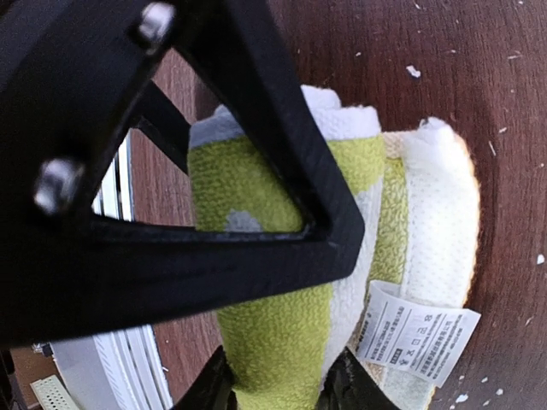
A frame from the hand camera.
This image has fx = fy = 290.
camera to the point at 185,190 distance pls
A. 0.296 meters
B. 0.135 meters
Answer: B
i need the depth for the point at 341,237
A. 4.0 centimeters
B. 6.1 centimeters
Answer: B
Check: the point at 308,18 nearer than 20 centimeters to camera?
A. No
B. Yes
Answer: B
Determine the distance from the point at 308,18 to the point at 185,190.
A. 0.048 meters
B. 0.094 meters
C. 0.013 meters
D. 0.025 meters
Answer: B
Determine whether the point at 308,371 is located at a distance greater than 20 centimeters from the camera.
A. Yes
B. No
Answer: B
